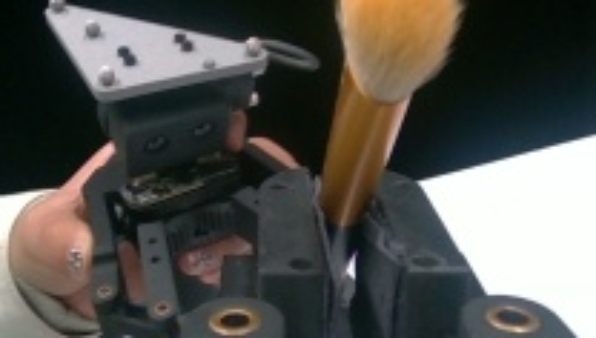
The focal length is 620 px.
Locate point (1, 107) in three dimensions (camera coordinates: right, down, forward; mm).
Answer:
(-498, -103, 1028)

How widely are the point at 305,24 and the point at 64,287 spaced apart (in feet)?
2.87

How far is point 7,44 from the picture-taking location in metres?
1.00

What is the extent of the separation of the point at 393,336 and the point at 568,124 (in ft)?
4.35

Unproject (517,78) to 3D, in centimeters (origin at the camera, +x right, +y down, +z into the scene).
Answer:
(42.3, -17.4, 121.9)

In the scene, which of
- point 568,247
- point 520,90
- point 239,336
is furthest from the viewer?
point 520,90

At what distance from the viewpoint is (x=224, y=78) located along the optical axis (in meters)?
0.23

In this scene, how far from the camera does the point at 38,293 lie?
294 millimetres

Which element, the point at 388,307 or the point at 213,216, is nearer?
the point at 388,307

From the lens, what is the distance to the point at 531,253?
425 mm

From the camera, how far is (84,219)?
26.2 cm

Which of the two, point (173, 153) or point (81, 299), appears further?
point (81, 299)

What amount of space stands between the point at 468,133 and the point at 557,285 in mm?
871

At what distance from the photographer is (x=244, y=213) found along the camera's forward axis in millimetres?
241

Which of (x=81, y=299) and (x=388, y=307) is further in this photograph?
(x=81, y=299)

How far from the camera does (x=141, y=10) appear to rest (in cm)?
102.2

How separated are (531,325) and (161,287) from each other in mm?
154

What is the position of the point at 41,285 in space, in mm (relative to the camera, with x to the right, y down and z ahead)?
(-122, 55, 289)

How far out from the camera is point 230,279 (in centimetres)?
8.7

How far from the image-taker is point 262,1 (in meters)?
1.06

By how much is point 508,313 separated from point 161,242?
0.17m

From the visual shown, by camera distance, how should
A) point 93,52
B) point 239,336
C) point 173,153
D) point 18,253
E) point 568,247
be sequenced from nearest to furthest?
point 239,336
point 93,52
point 173,153
point 18,253
point 568,247

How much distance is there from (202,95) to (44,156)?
933mm
